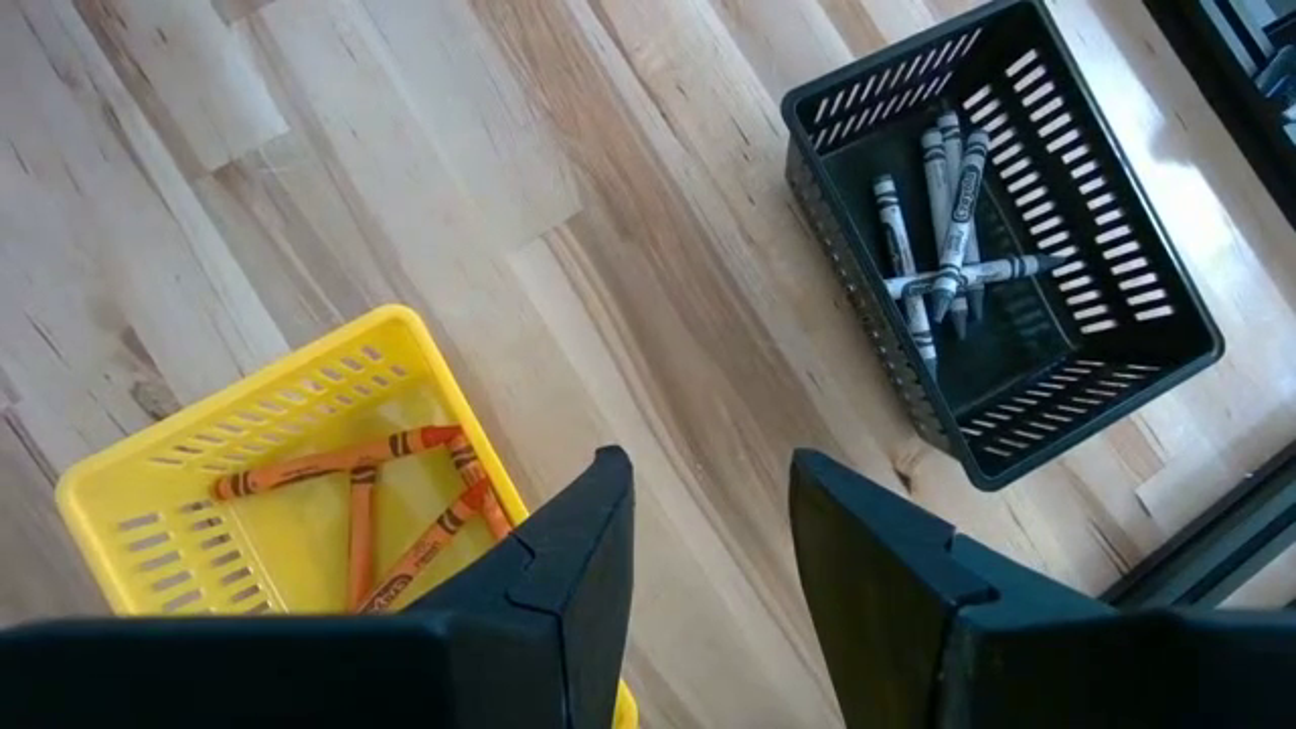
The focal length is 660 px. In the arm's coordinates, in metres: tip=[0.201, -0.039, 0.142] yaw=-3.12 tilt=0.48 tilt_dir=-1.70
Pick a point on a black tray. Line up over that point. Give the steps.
Black tray: at (1029, 341)
Spot straight below the gripper: (656, 452)
Error right in the picture ≈ 0.162 m
Error up in the picture ≈ 0.049 m
Picture right, in the arm's axes = (cos(yaw), sin(yaw)) = (cos(-3.12), sin(-3.12)) = (-1.000, -0.022)
Picture up, in the arm's axes = (-sin(yaw), cos(yaw)) = (0.022, -1.000)
Move = error right * picture right + error up * picture up = 0.162 * (-1.000, -0.022) + 0.049 * (0.022, -1.000) = (-0.161, -0.053) m
Target = tip + move = (0.201, -0.039) + (-0.161, -0.053) = (0.040, -0.092) m
Length of the move = sqrt((-0.161)^2 + (-0.053)^2) = 0.169 m
Lined up before moving (within 0.02 m)? 0.169 >= 0.02, so no
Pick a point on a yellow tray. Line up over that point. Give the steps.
Yellow tray: at (304, 478)
Spot straight below the gripper: (656, 452)
Error right in the picture ≈ -0.131 m
Error up in the picture ≈ -0.009 m
Picture right, in the arm's axes = (cos(yaw), sin(yaw)) = (cos(-3.12), sin(-3.12)) = (-1.000, -0.022)
Picture up, in the arm's axes = (-sin(yaw), cos(yaw)) = (0.022, -1.000)
Move = error right * picture right + error up * picture up = -0.131 * (-1.000, -0.022) + (-0.009) * (0.022, -1.000) = (0.131, 0.012) m
Target = tip + move = (0.201, -0.039) + (0.131, 0.012) = (0.332, -0.027) m
Length of the move = sqrt(0.131^2 + 0.012^2) = 0.132 m
Lined up before moving (within 0.02 m)? 0.132 >= 0.02, so no
